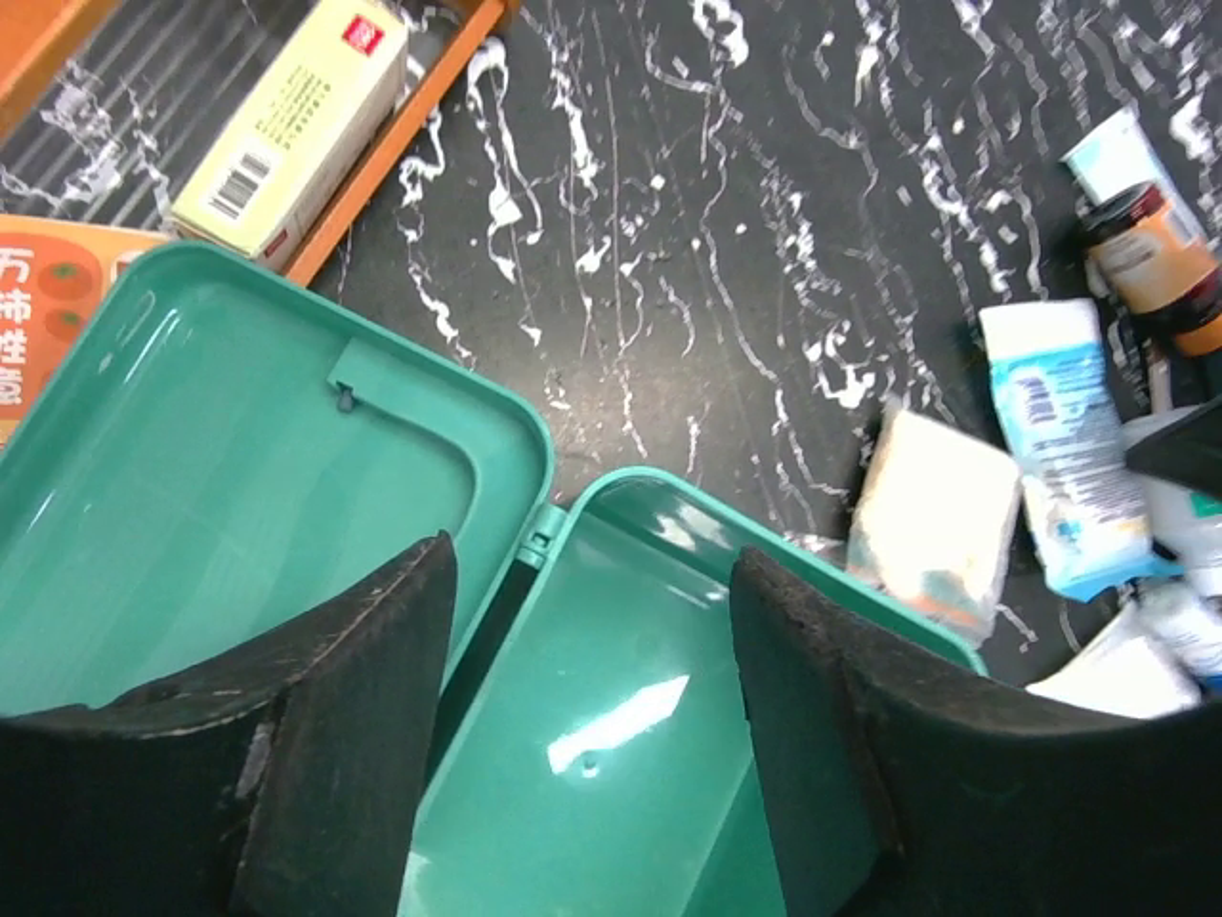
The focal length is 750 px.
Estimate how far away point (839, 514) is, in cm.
38.2
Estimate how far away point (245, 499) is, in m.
0.241
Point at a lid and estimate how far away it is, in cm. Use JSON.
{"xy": [235, 447], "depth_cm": 24.2}
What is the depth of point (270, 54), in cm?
33.2
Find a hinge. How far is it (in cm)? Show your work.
Pixel: (548, 520)
Edges: (527, 564), (555, 507)
Apparent size = sqrt((555 - 527)^2 + (564 - 507)^2) = 64 px
Actual size: about 1.8 cm
Depth = focal length * actual size / apparent size = 750 * 1.8 / 64 = 21.1 cm
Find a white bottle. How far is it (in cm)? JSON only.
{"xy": [1186, 516], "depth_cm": 39.2}
